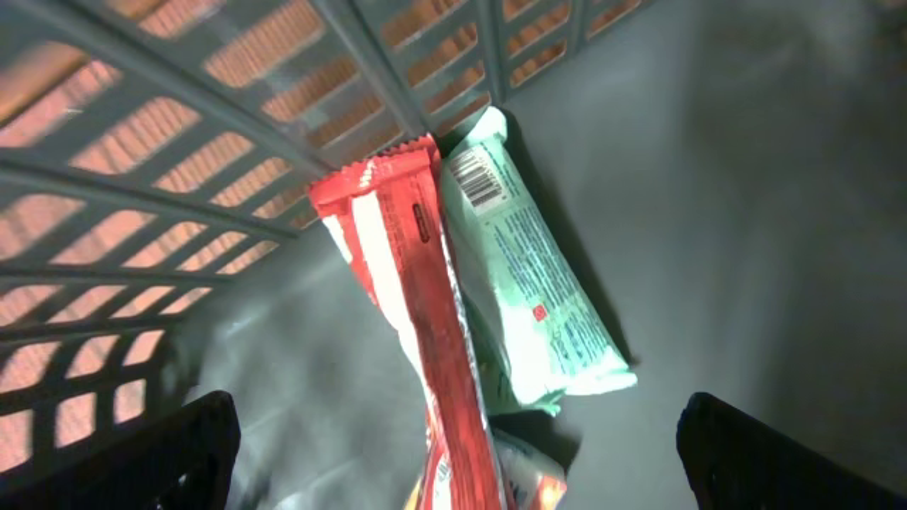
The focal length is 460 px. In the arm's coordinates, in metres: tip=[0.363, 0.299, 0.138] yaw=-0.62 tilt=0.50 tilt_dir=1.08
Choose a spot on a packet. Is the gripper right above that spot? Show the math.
Packet: at (536, 320)
Going straight down, the gripper lands at: (467, 363)
Gap right in the picture ≈ 0.024 m
Gap up in the picture ≈ 0.012 m
Picture right, in the arm's axes = (cos(yaw), sin(yaw)) = (cos(-0.62), sin(-0.62)) = (0.814, -0.581)
Picture up, in the arm's axes = (-sin(yaw), cos(yaw)) = (0.581, 0.814)
Move = gap right * picture right + gap up * picture up = 0.024 * (0.814, -0.581) + 0.012 * (0.581, 0.814) = (0.027, -0.004) m
New position = tip + move = (0.363, 0.299) + (0.027, -0.004) = (0.390, 0.295) m
Length of the move = sqrt(0.027^2 + (-0.004)^2) = 0.027 m
Lined up (within 0.02 m)? 0.027 >= 0.02, so no
